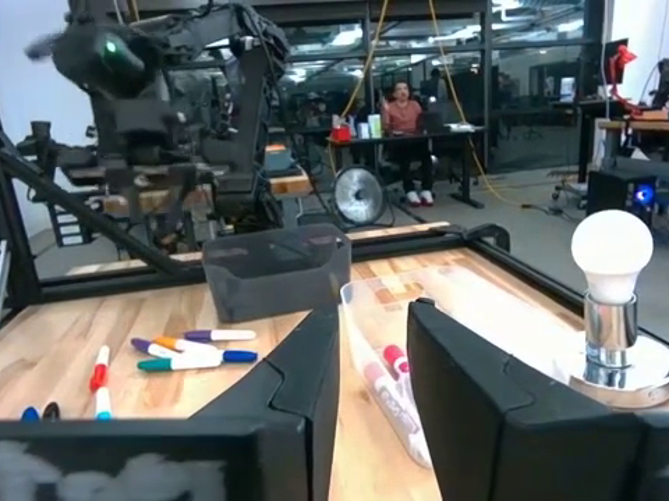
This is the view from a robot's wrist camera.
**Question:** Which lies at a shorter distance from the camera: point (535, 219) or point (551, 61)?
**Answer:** point (535, 219)

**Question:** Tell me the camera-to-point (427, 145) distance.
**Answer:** 433 centimeters

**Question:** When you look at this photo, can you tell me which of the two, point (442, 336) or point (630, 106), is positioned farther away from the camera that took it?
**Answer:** point (630, 106)

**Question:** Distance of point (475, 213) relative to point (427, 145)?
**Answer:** 81 centimeters

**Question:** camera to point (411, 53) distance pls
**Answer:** 444 centimeters

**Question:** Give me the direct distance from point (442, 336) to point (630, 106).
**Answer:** 418 centimeters

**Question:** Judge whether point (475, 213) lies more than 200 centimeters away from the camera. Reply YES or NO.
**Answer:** YES

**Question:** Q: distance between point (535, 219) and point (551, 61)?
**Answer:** 190 centimeters

